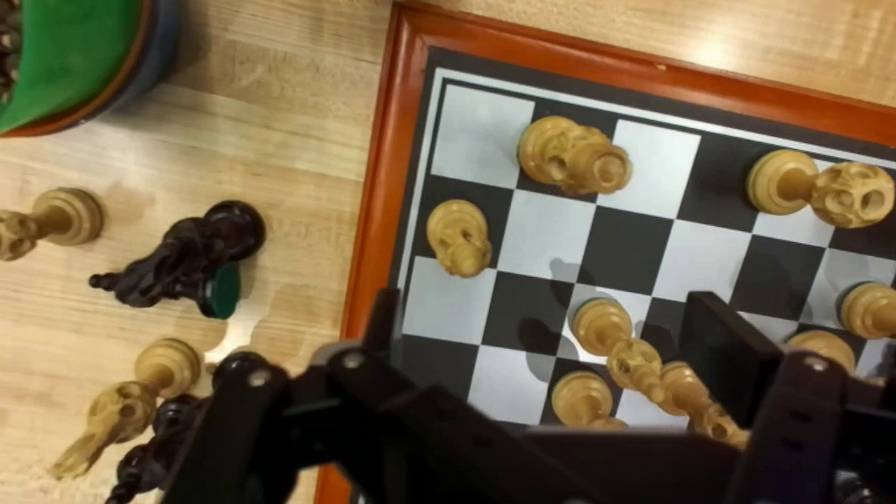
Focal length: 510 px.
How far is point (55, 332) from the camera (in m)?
0.271
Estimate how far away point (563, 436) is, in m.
0.095
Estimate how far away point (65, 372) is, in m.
0.277
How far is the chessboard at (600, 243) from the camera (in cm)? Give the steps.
True span ~ 24.5 cm
Opposite edges: (364, 200), (847, 288)
Span in pixels = sqrt((847 - 364)**2 + (288 - 200)**2) = 491 px
Distance from the camera = focal length * true span / span in pixels = 510 * 24.5 / 491 = 25.4 cm
